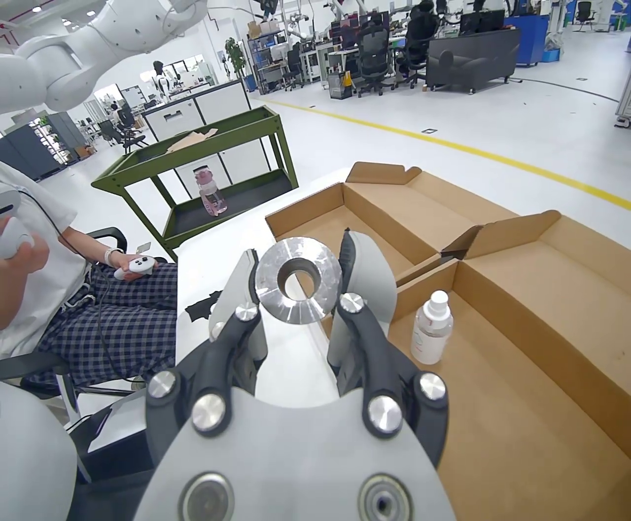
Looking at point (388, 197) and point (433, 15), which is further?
point (433, 15)

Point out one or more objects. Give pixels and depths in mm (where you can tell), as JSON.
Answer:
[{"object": "bottle", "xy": [431, 328], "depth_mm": 246}, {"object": "silver metal ring", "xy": [298, 287]}]

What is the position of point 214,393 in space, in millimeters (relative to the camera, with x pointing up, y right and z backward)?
(-38, -24, -61)

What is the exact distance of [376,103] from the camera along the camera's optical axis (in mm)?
3486

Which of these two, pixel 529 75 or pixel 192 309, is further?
pixel 529 75

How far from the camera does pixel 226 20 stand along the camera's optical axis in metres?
5.043

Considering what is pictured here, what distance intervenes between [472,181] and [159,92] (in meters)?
6.221

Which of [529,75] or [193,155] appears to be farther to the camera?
[529,75]

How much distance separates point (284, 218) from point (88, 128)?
6.739 meters

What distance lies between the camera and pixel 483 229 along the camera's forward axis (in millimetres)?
319

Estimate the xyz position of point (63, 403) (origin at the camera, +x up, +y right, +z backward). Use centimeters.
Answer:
(-45.6, -72.4, -64.6)

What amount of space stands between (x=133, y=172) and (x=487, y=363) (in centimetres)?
110.1

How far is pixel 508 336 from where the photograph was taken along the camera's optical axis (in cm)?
29.6

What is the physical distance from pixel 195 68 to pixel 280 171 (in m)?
5.859

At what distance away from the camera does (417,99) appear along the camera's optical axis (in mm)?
3175

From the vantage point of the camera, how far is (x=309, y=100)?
470.3 cm

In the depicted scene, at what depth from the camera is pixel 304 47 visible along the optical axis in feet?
16.048

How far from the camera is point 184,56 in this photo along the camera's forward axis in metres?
5.077
